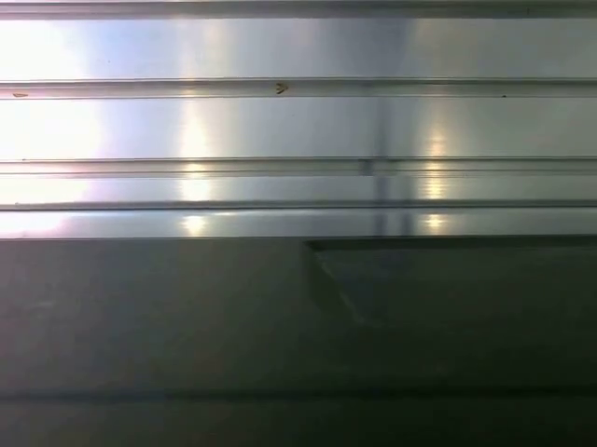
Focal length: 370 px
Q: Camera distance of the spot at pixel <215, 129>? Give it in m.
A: ~0.195 meters.
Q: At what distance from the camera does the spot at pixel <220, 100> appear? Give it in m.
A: ~0.190 meters.
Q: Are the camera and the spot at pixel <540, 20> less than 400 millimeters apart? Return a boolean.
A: True
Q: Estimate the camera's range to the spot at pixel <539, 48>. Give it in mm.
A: ~186 millimeters.
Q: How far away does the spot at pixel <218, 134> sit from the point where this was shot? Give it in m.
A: ~0.196 meters.
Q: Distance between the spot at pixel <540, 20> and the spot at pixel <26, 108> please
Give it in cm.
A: ~26.7 centimeters.
